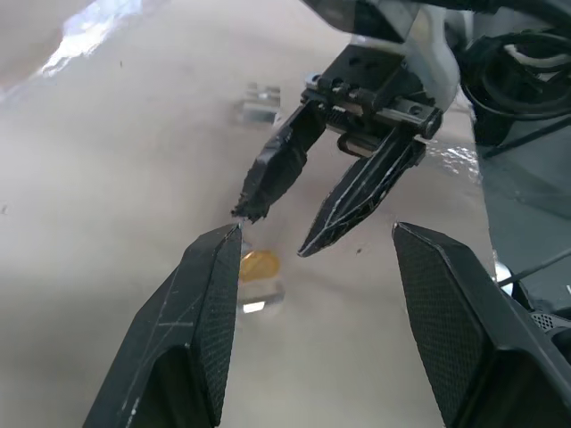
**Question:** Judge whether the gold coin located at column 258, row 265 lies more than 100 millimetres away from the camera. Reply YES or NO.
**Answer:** YES.

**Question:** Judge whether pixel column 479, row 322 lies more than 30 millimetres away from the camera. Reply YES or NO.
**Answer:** YES.

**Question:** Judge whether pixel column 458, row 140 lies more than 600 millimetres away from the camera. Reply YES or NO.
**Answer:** NO.

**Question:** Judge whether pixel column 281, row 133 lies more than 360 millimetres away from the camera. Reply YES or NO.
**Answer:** NO.

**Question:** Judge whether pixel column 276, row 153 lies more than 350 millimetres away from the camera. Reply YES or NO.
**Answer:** NO.

